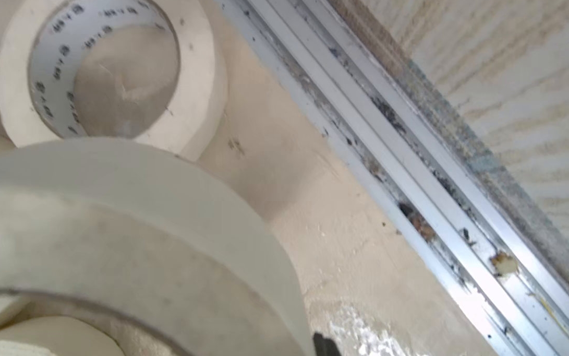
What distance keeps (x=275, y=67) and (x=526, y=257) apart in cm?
20.8

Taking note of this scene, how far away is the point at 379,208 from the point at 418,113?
0.300 ft

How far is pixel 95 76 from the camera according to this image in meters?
0.216

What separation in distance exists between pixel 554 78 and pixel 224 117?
0.524 ft

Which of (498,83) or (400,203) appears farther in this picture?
(400,203)

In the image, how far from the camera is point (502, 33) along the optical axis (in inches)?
5.84

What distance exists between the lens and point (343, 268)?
0.202 m

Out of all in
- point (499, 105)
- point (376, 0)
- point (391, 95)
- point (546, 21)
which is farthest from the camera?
point (391, 95)

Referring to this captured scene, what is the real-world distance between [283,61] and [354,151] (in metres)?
0.075

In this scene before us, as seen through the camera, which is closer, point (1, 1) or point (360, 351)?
point (360, 351)

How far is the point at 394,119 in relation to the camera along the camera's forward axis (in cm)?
26.4

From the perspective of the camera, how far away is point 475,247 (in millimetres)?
246

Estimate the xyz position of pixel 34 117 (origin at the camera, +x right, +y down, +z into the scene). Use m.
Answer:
(-0.130, -0.030, 0.177)

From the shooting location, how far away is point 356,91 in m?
0.257

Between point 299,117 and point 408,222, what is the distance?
90 millimetres

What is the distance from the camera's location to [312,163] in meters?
0.207

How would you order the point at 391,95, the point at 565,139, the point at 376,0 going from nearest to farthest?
the point at 565,139, the point at 376,0, the point at 391,95

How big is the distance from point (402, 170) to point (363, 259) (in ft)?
0.201

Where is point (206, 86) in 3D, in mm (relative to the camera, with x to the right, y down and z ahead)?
(-39, -43, 175)

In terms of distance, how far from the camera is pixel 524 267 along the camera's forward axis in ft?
0.805

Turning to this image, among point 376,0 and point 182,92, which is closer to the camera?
point 182,92

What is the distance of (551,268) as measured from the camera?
0.245 metres

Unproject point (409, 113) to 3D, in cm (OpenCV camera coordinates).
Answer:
(9.1, -4.4, 25.6)
